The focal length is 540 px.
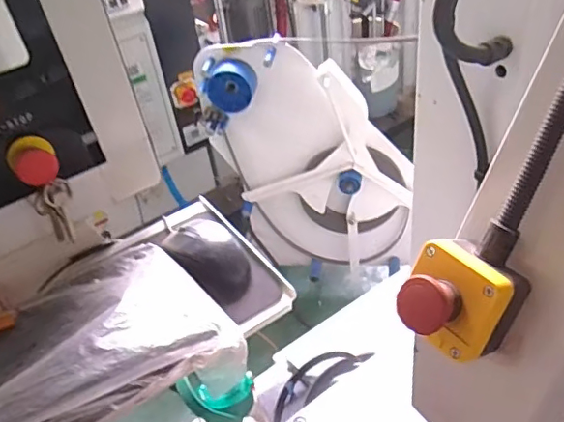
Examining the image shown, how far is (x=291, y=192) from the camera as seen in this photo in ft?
5.745

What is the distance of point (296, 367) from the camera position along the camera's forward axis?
3.427 ft

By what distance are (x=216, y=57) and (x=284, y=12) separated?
0.628 m

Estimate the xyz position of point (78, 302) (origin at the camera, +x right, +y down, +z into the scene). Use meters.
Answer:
(-0.192, 0.087, 0.526)

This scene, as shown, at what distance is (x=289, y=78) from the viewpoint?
1.475 metres

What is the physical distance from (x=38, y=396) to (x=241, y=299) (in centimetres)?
19.8

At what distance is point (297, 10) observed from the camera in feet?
6.862

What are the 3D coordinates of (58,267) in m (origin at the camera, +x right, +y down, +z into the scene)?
(-0.246, 0.063, 0.612)

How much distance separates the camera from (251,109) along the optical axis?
5.114 ft

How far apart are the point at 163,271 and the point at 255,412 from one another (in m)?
0.489

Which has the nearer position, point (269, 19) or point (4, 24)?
point (4, 24)

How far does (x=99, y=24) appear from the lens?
558 millimetres

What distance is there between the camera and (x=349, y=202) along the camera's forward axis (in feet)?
5.695

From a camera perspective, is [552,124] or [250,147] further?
[250,147]

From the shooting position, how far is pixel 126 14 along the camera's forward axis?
63.36 inches

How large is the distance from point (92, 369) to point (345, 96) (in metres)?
1.207

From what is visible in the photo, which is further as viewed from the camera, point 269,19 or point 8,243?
point 269,19

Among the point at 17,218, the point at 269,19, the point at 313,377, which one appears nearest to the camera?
the point at 17,218

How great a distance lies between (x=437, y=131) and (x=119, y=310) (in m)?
0.563

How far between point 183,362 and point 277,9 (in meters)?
1.786

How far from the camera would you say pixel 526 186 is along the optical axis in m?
0.371

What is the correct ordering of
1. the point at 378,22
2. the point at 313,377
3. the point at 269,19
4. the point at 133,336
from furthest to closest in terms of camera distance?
1. the point at 378,22
2. the point at 269,19
3. the point at 313,377
4. the point at 133,336

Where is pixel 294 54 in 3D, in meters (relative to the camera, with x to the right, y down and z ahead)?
(0.034, -0.420, 1.452)
